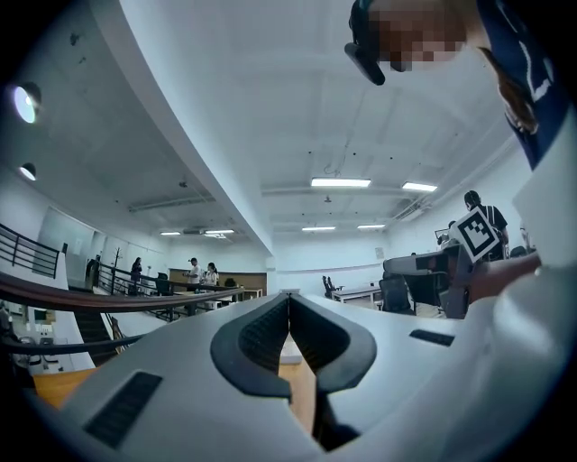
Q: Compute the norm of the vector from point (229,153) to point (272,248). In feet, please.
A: approximately 15.1 ft
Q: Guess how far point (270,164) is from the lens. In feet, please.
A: approximately 10.3 ft
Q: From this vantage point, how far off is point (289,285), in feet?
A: approximately 18.8 ft
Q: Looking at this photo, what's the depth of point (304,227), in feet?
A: approximately 18.1 ft
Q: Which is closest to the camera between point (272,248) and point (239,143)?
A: point (239,143)
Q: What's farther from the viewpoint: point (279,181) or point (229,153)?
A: point (279,181)
